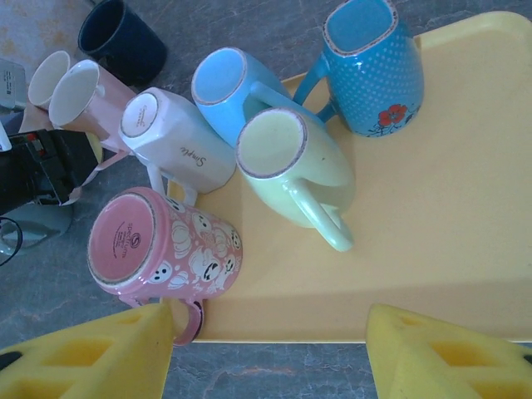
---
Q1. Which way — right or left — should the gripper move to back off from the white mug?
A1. Right.

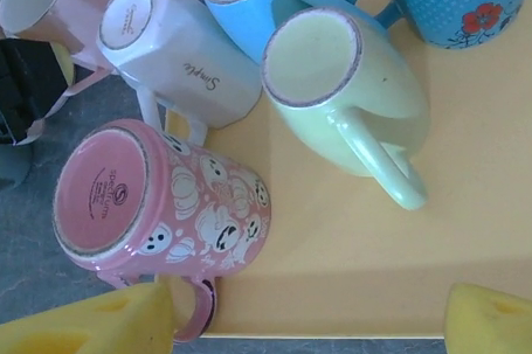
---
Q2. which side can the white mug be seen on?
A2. Left.

